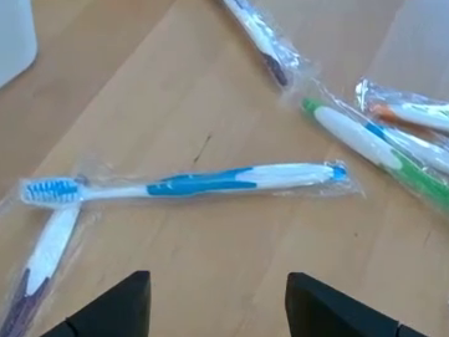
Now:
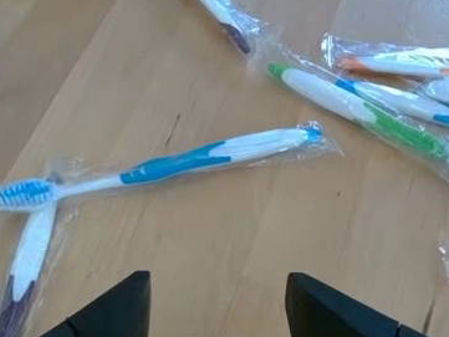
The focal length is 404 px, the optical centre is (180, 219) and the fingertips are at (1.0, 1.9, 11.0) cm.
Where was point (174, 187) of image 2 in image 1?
[197, 205]
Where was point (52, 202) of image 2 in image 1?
[78, 202]
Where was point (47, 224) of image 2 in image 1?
[69, 223]
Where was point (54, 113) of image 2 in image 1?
[89, 116]
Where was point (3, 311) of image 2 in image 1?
[14, 303]
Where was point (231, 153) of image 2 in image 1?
[258, 180]
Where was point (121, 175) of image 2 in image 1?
[147, 186]
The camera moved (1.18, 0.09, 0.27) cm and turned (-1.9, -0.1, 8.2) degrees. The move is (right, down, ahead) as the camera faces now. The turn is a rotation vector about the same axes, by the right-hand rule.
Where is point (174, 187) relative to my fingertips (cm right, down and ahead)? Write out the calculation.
In image 1: (197, 205)
Lens distortion: small
Corrected for the turn = (197, 205) rotated by (1.9, 0.1, -8.2) degrees = (195, 189)
Parallax in x = 195 - 174 = 21 px
Pixels from centre = 195 - 180 = 15 px
Depth = (focal length * move right - pixels from centre * move ahead) / parallax = (404 * 1.18 - 15 * 0.27) / 21 = (476.72 - 4.05) / 21 = 472.67 / 21 = 22.5 cm
Right of the camera = (x - centre x) * depth / focal length = (174 - 180) * 22.5 / 404 = -0.3 cm
Down from the camera = (y - centre y) * depth / focal length = (187 - 219) * 22.5 / 404 = -1.8 cm
From the fingertips = (right, down, depth) - fingertips = (-0.3, -1.8, 22.5) - (1.0, 1.9, 11.0) = (-1.3, -3.7, 11.5) cm
Would the fingertips close on that exact spot? no
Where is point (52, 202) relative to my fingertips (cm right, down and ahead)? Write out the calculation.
In image 1: (78, 202)
Lens distortion: small
Corrected for the turn = (78, 202) rotated by (1.9, 0.1, -8.2) degrees = (76, 203)
Parallax in x = 76 - 52 = 24 px
Pixels from centre = 76 - 180 = -104 px
Depth = (focal length * move right - pixels from centre * move ahead) / parallax = (404 * 1.18 - (-104) * 0.27) / 24 = (476.72 - (-28.08)) / 24 = 504.8 / 24 = 21.0 cm
Right of the camera = (x - centre x) * depth / focal length = (52 - 180) * 21.0 / 404 = -6.7 cm
Down from the camera = (y - centre y) * depth / focal length = (202 - 219) * 21.0 / 404 = -0.9 cm
From the fingertips = (right, down, depth) - fingertips = (-6.7, -0.9, 21.0) - (1.0, 1.9, 11.0) = (-7.7, -2.8, 10.0) cm
Would the fingertips close on that exact spot? no
